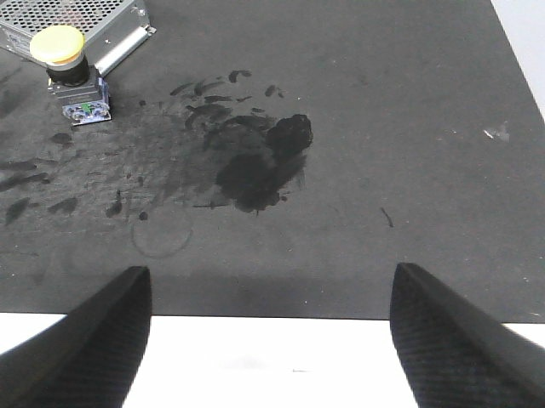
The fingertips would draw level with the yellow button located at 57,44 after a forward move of 23.2 cm.
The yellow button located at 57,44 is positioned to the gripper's left.
